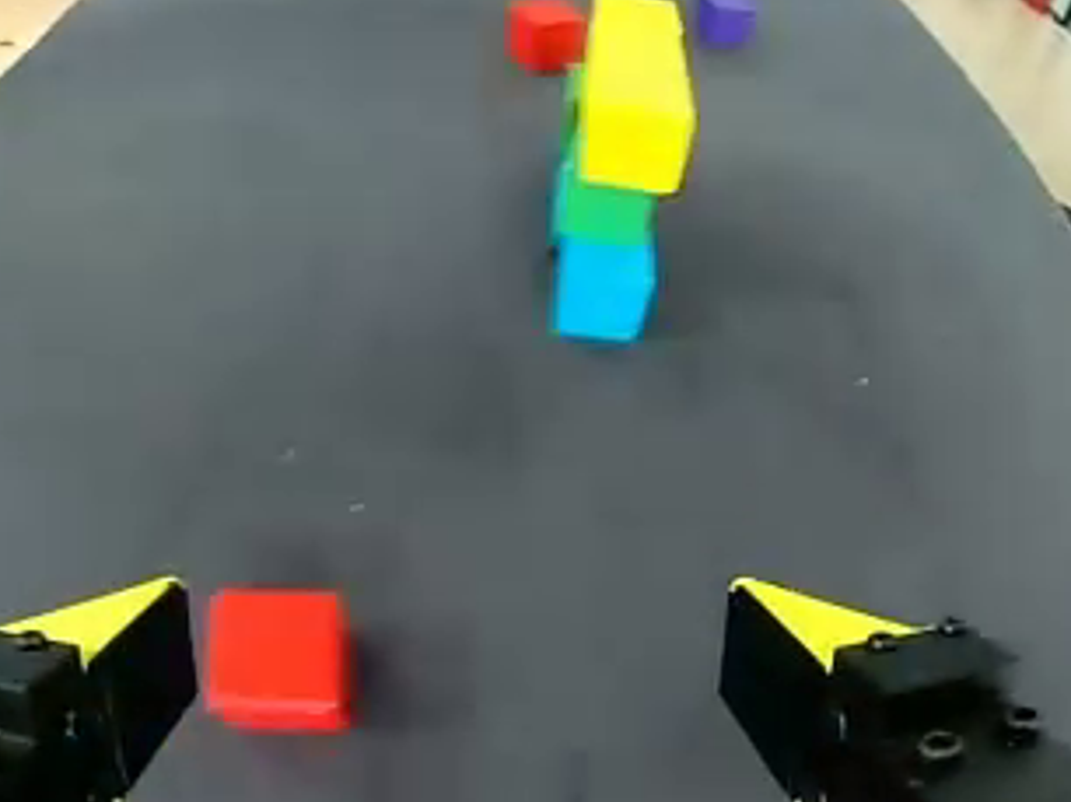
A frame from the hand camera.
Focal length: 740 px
Prompt: Taking x as the pixel column, increasing rightward, which object would argmax over x return: the red cube at pixel column 271, row 639 or the blue cube at pixel column 607, row 278?
Response: The blue cube

Prompt: With two side-by-side cameras at this spot, which would have the smaller pixel offset between views: the blue cube at pixel column 607, row 278 or the red cube at pixel column 271, row 639?
Response: The blue cube

Prompt: Sliding the camera sideways to get the purple cube at pixel column 722, row 8 out of the shot quickest, which way should it move, right or left?
Response: Left

Prompt: In a left-right mirrored copy of the photo, which side of the yellow cube at pixel column 638, row 96 is the red cube at pixel column 271, row 639 on, right or left?
Response: Right

Prompt: In a depth map where nearer surfaces are rendered brighter, which of the blue cube at pixel column 607, row 278 or the purple cube at pixel column 722, row 8 would appear brighter?
Response: The blue cube

Prompt: To tow the purple cube at pixel column 722, row 8 further from the centre of the photo, which side of it should the rope be tied to, right or left?
Response: Right

